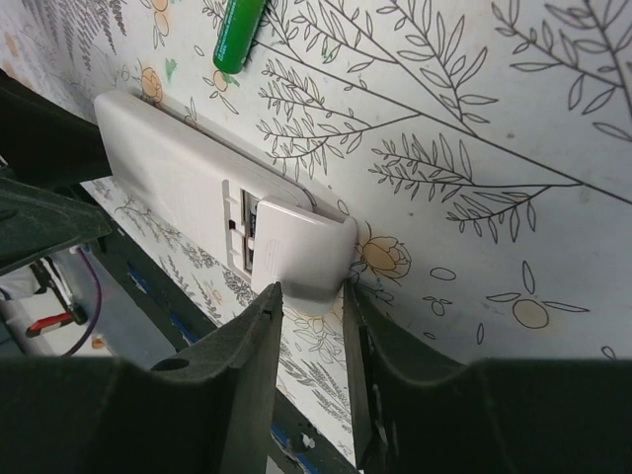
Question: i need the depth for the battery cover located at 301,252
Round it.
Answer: Around 14 cm.

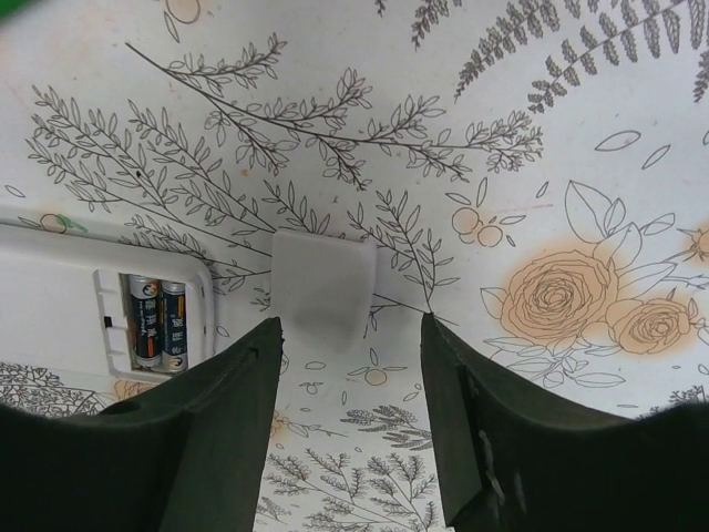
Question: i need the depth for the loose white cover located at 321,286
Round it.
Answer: Around 16 cm.

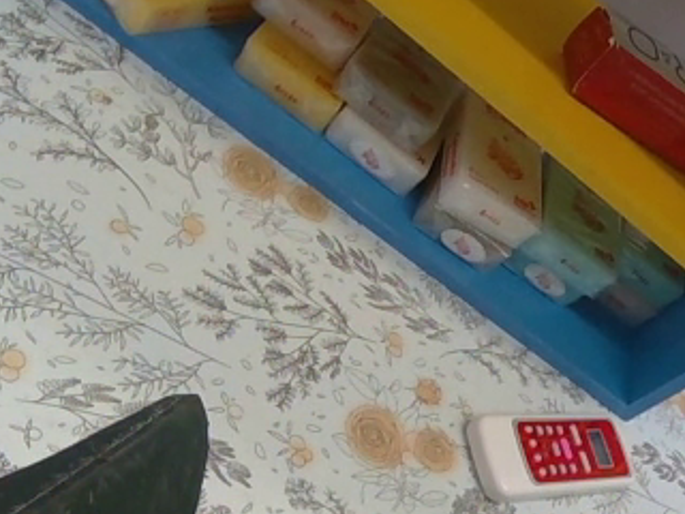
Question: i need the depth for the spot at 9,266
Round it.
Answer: Around 42 cm.

